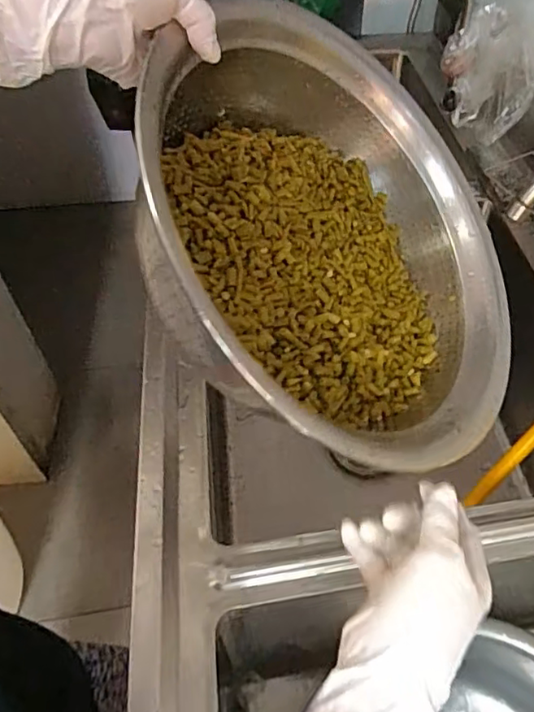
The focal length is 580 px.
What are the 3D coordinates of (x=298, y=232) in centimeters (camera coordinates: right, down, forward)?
(2.8, -10.5, 46.1)

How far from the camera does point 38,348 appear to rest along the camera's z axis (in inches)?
57.61

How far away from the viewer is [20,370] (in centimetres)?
135.9

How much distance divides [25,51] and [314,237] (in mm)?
251

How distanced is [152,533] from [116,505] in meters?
0.893

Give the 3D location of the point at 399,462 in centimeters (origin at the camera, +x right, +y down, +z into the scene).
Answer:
(8.0, 5.8, 34.7)

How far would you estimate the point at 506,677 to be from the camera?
2.174 feet

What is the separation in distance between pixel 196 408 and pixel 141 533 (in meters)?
0.134

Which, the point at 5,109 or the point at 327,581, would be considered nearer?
the point at 327,581

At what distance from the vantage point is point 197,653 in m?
0.517

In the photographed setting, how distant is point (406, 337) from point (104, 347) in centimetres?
114.8

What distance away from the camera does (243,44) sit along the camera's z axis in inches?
15.70

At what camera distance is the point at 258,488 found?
0.921 meters

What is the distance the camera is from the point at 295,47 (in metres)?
0.425

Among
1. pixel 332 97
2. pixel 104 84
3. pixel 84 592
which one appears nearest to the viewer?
pixel 332 97

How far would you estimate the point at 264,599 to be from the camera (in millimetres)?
532

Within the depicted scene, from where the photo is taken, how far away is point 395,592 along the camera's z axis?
0.311m

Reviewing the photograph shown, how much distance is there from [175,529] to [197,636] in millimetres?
89

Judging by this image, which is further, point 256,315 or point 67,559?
point 67,559

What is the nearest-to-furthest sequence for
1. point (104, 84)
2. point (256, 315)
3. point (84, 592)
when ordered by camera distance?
point (256, 315) → point (104, 84) → point (84, 592)

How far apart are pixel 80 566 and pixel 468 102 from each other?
1.216 meters

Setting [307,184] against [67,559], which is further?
[67,559]

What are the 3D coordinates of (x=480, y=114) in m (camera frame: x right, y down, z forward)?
(0.361, -0.410, 0.886)
